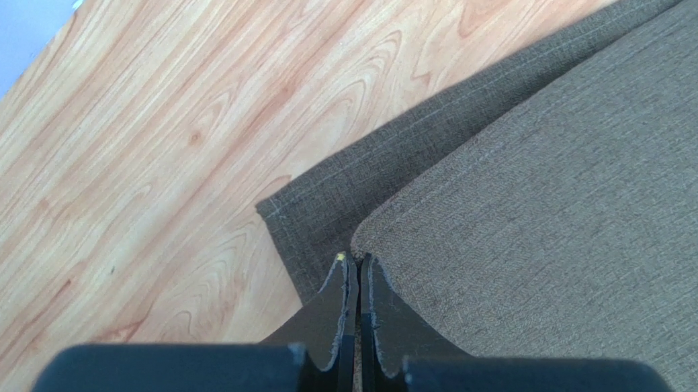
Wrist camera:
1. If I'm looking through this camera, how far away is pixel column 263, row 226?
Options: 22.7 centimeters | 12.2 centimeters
22.7 centimeters
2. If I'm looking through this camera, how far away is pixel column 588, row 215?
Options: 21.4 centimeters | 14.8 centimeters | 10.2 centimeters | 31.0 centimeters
21.4 centimeters
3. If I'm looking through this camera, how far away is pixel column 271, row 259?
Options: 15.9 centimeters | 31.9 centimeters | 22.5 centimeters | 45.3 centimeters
22.5 centimeters
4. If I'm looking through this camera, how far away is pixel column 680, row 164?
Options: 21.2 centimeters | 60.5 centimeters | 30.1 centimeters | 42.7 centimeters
21.2 centimeters
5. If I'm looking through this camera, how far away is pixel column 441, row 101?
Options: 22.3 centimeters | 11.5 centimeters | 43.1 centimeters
22.3 centimeters
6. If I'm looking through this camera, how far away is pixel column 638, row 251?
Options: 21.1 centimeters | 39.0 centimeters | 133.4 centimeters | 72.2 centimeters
21.1 centimeters
